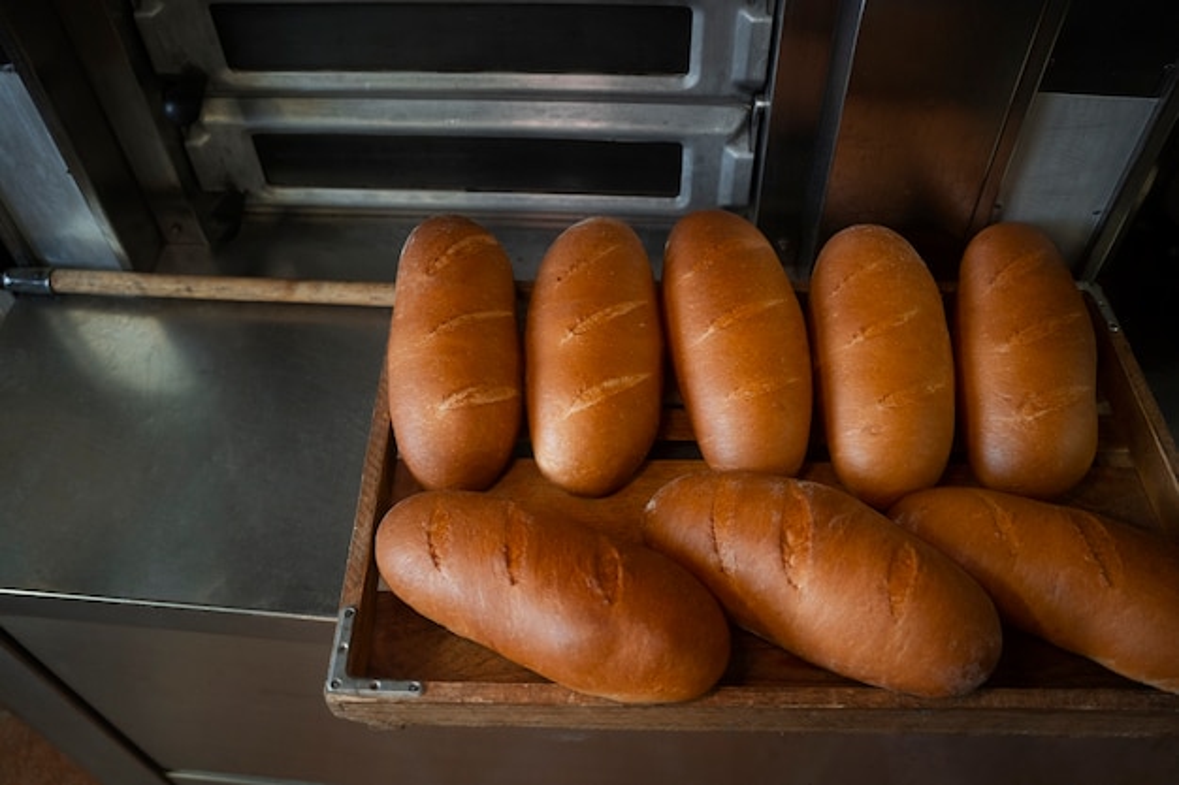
The range from the camera to the metal bracket on crate located at (355, 682) is 834 millimeters.
In camera coordinates, the bread loaf located at (827, 578) has a depth of 823 millimeters.
Of the point at (147, 256) and the point at (763, 571), the one with the larger depth is the point at (147, 256).
